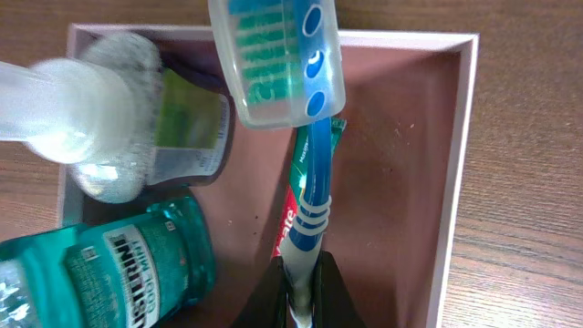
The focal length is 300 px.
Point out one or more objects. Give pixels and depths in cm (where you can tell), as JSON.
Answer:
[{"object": "clear cap", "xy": [277, 59]}, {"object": "toothpaste tube", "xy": [289, 223]}, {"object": "mouthwash", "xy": [109, 269], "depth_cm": 13.9}, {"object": "blue toothbrush", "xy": [314, 182], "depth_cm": 7.9}, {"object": "clear bottle", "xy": [136, 119]}]

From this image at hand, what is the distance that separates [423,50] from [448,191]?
0.06 meters

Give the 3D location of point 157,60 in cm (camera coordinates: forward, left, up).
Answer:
(13.8, 6.3, 4.9)

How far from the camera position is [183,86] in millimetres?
157

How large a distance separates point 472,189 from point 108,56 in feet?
0.75

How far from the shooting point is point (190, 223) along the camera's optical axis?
8.54 inches

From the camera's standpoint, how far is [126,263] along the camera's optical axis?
15.0cm

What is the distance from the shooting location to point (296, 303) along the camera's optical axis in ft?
0.28

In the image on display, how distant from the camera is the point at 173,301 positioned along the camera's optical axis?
0.18m

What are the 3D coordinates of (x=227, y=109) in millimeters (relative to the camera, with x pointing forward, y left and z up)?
(212, 46, 39)

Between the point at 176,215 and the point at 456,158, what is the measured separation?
17.8cm

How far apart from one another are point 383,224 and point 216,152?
12.9cm

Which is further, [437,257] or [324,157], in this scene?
[437,257]

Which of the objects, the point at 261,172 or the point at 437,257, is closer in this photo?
the point at 437,257

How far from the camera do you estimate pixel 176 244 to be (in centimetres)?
19.4

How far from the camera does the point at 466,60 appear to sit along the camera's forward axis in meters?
0.12

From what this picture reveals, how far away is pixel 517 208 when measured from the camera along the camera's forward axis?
0.20 meters

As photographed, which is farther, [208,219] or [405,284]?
[208,219]
